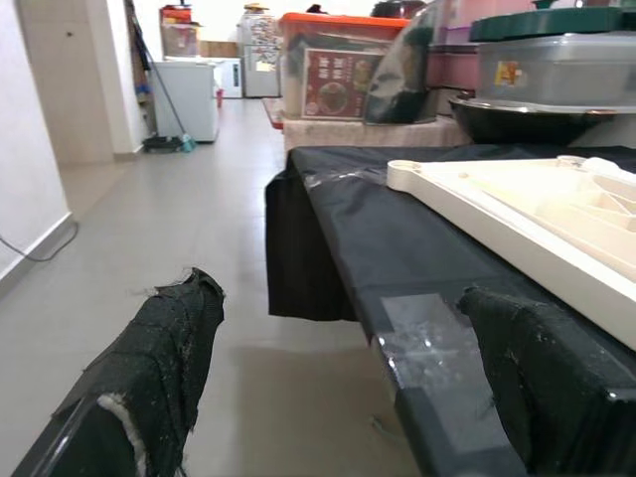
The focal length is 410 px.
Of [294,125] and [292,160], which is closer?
[292,160]

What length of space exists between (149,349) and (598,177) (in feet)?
2.41

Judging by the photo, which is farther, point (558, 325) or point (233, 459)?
point (233, 459)

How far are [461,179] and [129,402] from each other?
0.59 meters

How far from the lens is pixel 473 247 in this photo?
1.473ft

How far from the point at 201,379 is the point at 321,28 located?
1.19 metres

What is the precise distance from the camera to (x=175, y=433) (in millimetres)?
74

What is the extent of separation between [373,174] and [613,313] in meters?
0.43

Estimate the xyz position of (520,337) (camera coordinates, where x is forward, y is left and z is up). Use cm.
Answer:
(8.0, -3.9, -2.0)

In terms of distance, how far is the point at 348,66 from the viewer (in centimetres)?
114.8

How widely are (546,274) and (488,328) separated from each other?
0.33m

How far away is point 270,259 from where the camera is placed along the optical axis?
1.02 metres

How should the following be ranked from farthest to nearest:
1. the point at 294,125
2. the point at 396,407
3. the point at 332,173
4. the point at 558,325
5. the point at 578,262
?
the point at 294,125 > the point at 332,173 > the point at 578,262 > the point at 396,407 > the point at 558,325

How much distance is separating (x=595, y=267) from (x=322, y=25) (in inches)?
39.41

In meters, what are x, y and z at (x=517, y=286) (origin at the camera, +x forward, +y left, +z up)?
(0.379, -0.184, -0.045)

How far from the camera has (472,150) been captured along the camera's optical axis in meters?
0.88

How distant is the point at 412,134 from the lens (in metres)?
1.22

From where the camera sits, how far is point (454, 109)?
3.453 ft

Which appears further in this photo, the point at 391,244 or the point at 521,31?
the point at 521,31

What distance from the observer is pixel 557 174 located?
25.54 inches

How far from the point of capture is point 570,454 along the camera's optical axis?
66 millimetres

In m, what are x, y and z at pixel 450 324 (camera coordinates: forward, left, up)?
(0.325, -0.104, -0.069)

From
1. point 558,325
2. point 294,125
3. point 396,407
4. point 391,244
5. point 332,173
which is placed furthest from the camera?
point 294,125
